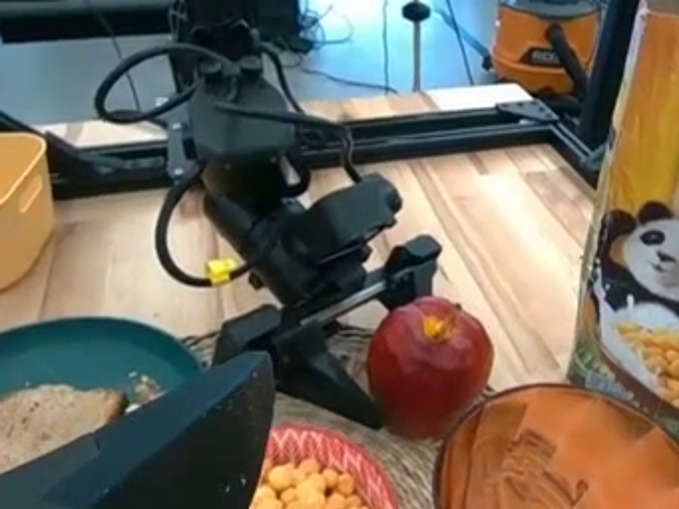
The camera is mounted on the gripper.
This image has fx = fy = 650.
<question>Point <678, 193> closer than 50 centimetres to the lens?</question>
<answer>Yes</answer>
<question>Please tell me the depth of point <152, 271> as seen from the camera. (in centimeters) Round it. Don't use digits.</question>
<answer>Fifty-seven centimetres</answer>
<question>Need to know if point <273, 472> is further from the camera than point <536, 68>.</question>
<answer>No</answer>
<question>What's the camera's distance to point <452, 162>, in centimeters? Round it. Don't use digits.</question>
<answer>Seventy-two centimetres</answer>
